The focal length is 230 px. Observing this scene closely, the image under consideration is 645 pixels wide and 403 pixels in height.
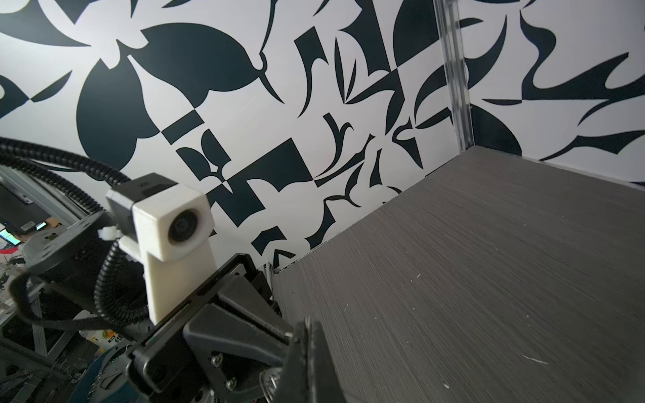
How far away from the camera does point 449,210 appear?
54.2 cm

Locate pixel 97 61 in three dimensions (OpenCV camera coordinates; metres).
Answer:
(-0.427, -0.272, 0.460)

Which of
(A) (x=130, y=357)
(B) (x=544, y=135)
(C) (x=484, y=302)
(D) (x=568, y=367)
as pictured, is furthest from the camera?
(B) (x=544, y=135)

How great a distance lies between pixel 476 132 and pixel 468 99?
0.10 m

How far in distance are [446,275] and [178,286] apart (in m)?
0.46

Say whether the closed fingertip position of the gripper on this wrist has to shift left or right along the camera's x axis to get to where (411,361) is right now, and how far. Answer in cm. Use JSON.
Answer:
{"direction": "right", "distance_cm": 16.8}

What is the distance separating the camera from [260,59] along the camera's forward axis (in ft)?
1.71

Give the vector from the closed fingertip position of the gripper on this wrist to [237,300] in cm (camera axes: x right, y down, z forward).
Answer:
(-4.5, 0.9, 5.5)

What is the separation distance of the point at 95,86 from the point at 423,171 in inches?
34.56

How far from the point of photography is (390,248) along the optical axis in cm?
54.5

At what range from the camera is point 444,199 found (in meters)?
0.57

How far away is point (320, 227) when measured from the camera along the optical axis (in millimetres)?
744

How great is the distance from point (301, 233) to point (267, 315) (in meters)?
0.59

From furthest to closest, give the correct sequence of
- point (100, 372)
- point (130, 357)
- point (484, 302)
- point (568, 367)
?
point (100, 372) > point (484, 302) > point (568, 367) > point (130, 357)

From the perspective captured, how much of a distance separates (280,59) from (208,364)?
569mm

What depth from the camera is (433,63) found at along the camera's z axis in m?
0.62

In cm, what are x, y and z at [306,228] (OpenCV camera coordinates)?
(-0.4, 7.5, 73.2)

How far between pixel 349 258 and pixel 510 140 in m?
0.51

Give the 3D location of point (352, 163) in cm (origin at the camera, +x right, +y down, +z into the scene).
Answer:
(13.5, -11.3, 68.1)

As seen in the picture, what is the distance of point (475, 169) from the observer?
0.60 meters

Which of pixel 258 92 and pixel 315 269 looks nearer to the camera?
pixel 258 92

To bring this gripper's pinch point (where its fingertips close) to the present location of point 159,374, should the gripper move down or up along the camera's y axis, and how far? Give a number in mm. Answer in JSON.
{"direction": "down", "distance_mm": 38}

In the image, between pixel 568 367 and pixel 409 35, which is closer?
pixel 568 367

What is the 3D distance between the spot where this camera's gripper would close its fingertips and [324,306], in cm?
45.9

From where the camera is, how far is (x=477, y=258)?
0.43 metres

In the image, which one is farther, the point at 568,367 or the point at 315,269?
the point at 315,269

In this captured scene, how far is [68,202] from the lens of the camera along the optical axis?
543 mm
